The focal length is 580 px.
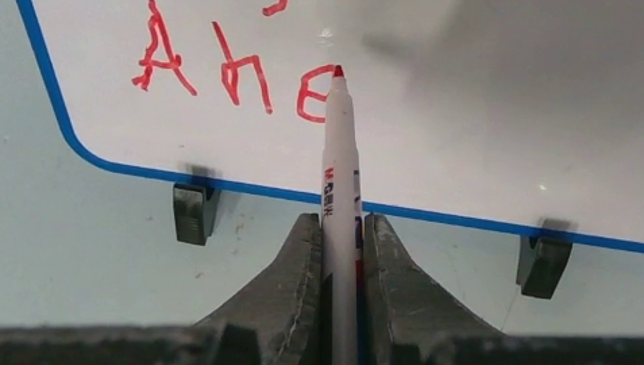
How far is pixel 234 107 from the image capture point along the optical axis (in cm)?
22.2

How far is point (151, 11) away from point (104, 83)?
0.042 meters

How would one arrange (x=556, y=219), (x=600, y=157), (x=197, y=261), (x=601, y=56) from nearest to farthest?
(x=601, y=56) < (x=600, y=157) < (x=556, y=219) < (x=197, y=261)

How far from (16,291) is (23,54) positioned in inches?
4.41

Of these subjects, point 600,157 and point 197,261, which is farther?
point 197,261

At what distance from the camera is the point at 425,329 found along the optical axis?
0.078 metres

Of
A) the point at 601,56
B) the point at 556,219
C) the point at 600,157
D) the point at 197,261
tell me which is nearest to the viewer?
the point at 601,56

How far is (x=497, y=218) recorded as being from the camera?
23.8cm

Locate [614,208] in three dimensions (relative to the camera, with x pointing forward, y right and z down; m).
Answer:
(0.222, 0.115, 0.010)

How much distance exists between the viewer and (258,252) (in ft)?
0.871

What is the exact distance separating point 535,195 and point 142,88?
6.21 inches

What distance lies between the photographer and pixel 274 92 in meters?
0.213

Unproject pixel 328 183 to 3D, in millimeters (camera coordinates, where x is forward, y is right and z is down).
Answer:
(144, 2, 0)

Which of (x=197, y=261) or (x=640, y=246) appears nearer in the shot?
(x=640, y=246)

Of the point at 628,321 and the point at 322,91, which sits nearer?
the point at 322,91

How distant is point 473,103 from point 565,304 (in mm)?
111

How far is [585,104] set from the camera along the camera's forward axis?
19.3cm

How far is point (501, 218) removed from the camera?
237mm

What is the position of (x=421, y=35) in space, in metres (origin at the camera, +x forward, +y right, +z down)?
(0.186, 0.033, -0.048)

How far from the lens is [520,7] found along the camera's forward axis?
6.83 inches

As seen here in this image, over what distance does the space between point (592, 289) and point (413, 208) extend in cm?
9.0

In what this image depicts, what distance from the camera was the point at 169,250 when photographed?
269 mm

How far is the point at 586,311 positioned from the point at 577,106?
106 mm
